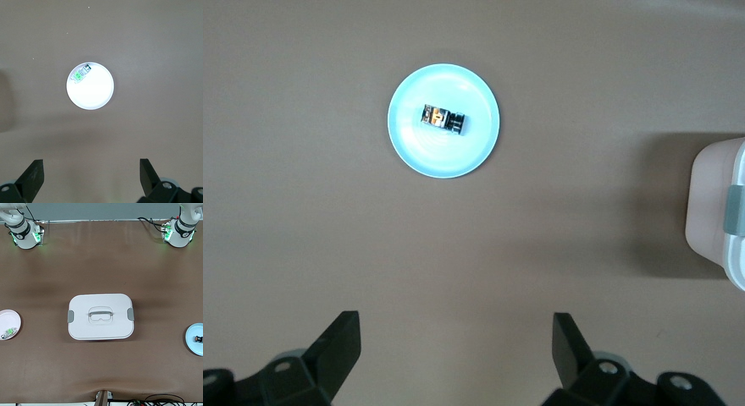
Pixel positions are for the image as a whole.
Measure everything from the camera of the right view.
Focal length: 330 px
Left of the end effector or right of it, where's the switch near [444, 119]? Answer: left
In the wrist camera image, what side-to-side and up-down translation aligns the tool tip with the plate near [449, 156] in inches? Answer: 1.5 left, then 4.4 up
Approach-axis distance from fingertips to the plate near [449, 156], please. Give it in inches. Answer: 16.2
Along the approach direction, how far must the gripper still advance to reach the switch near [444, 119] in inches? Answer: 14.7
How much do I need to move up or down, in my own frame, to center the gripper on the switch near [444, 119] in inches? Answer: 6.7 up
